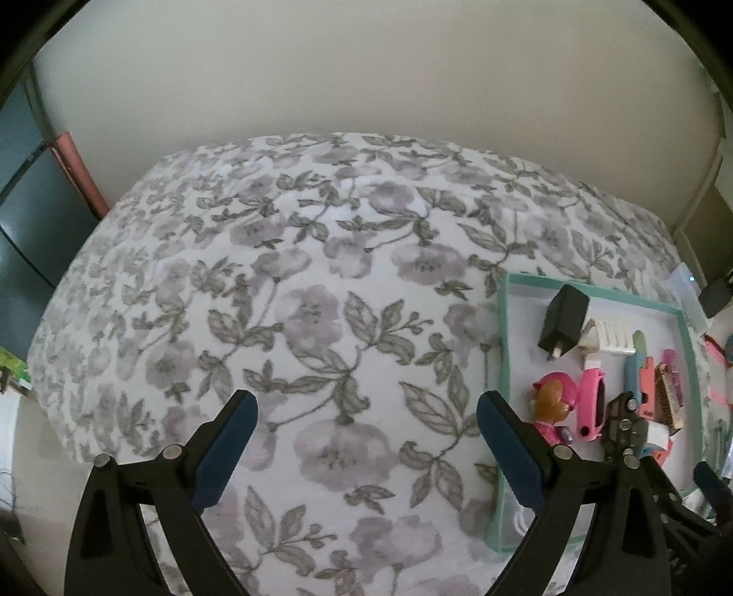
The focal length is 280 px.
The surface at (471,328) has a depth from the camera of 9 inches.
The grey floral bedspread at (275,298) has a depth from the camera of 11 inches.
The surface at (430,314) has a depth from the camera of 10 inches.
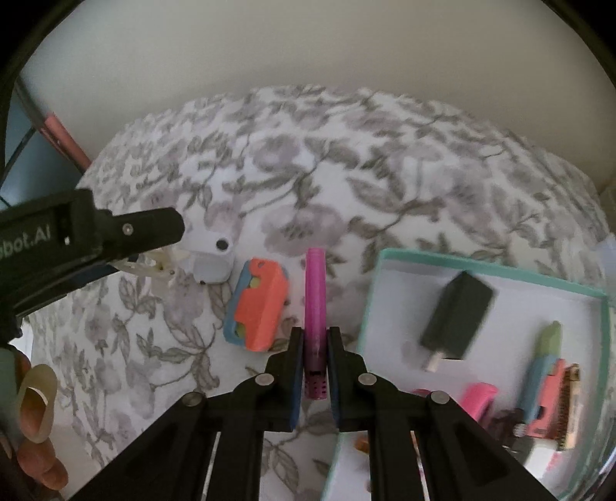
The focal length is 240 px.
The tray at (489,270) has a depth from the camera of 6 inches.
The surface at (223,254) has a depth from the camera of 7 inches.
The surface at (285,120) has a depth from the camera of 11 inches.
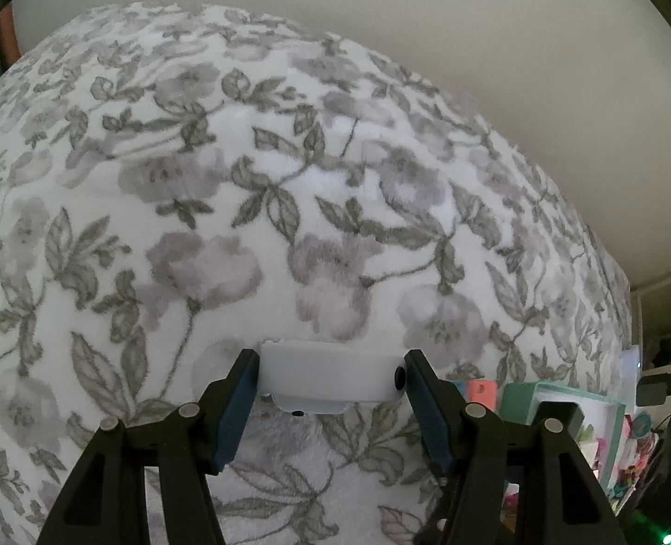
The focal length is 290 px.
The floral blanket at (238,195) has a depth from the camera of 6 inches.
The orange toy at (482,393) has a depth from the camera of 5 inches.
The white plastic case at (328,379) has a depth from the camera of 4 inches.
